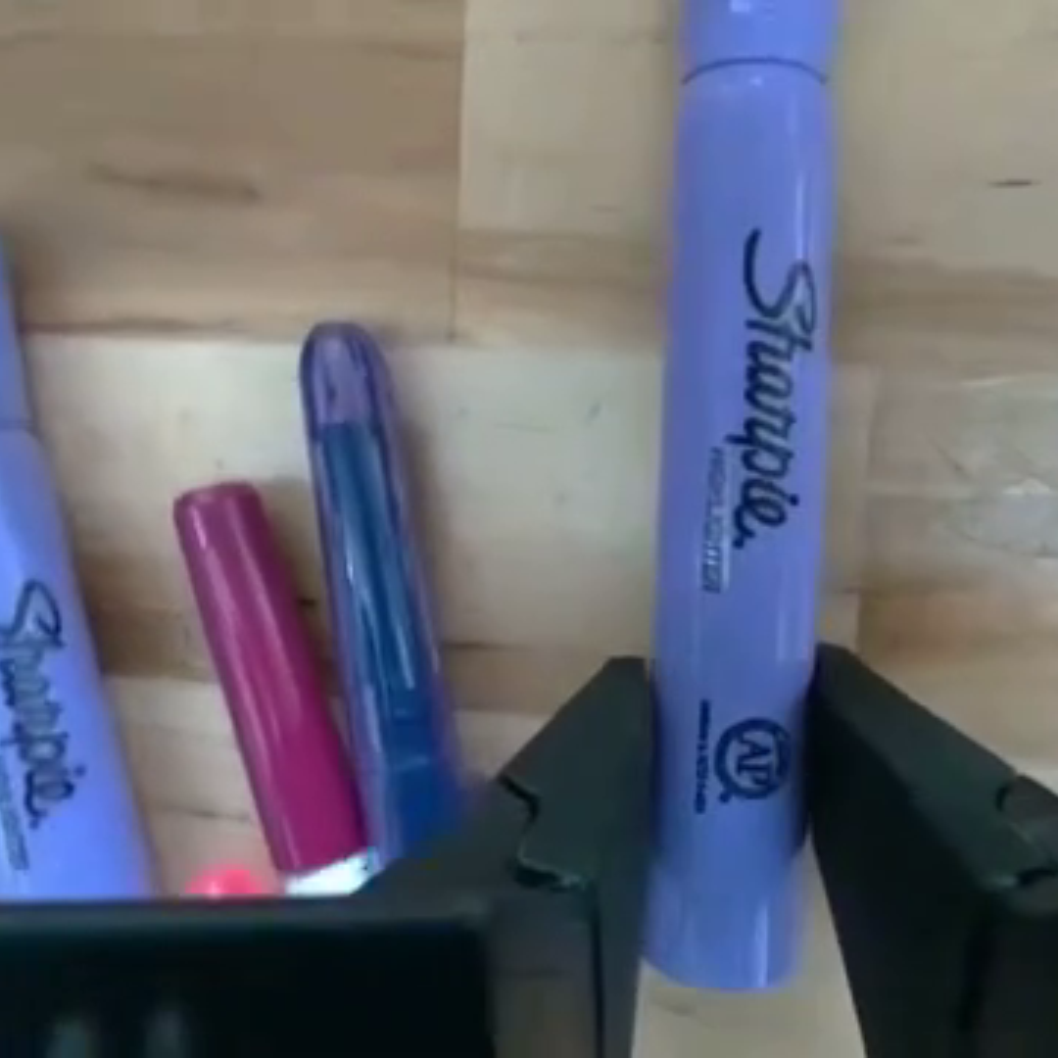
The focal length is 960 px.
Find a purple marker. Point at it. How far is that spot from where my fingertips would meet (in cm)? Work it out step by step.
Where the fingertips would meet: at (736, 694), depth ≈ 10.9 cm
Purple marker: at (747, 442), depth ≈ 8.9 cm
Ahead = object depth − fingertip depth = 8.9 − 10.9 = -2.0 cm
Right of the fingertips ≈ -0.1 cm
Down from the fingertips ≈ -2.7 cm
Straight-line distance = √(ahead² + right² + down²) = √((-2.0)² + (-0.1)² + (-2.7)²) = 3.4 cm
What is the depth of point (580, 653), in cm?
10.5
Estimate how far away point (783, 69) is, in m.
0.085
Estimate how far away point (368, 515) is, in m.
0.097
